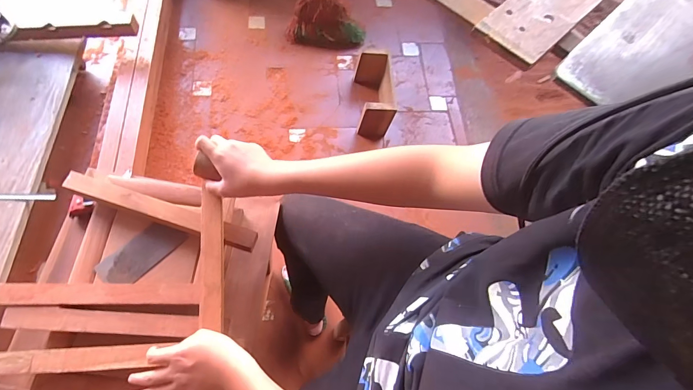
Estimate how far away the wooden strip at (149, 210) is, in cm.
59.6
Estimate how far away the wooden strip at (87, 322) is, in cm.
52.0
